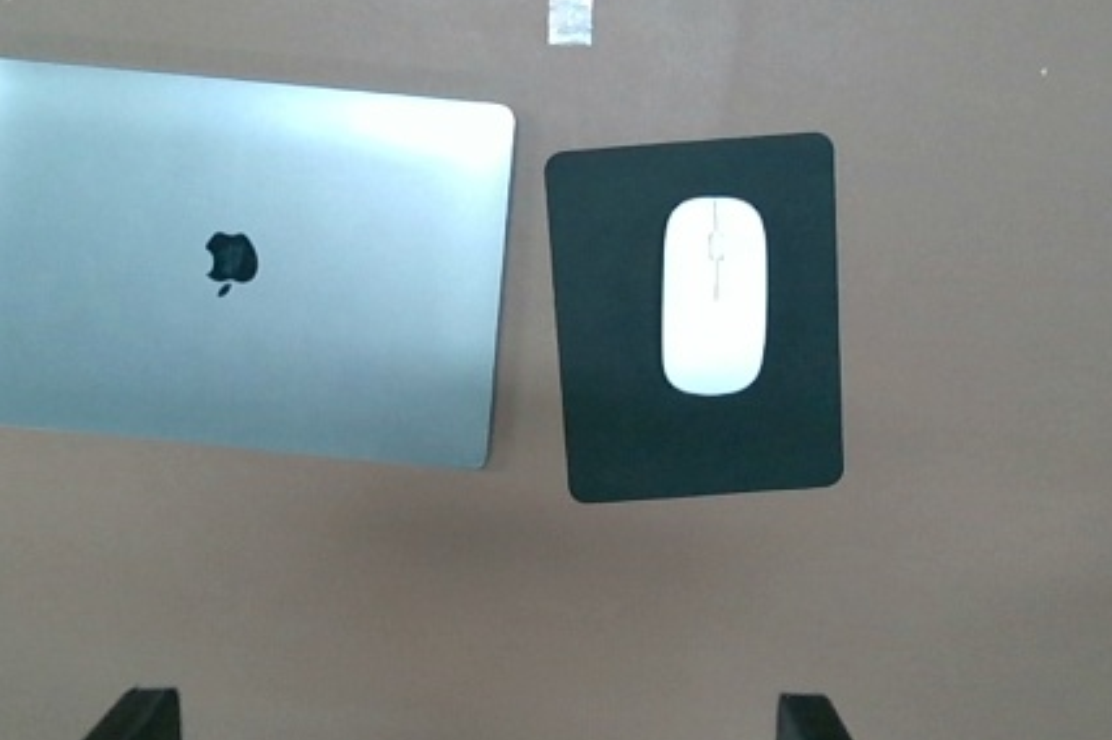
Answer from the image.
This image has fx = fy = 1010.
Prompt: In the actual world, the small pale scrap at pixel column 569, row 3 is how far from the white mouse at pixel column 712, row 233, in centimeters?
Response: Somewhere around 15 centimeters.

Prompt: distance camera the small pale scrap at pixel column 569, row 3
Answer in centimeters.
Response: The small pale scrap at pixel column 569, row 3 sits about 56 centimeters away.

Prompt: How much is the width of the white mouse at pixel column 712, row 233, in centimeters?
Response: Best guess: 6 centimeters.

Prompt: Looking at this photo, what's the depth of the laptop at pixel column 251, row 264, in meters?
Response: I'd estimate 0.57 meters.

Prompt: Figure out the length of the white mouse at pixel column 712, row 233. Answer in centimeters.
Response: Estimated 11 centimeters.

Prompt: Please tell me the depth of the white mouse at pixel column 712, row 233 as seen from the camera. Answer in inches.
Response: Somewhere near 23 inches.

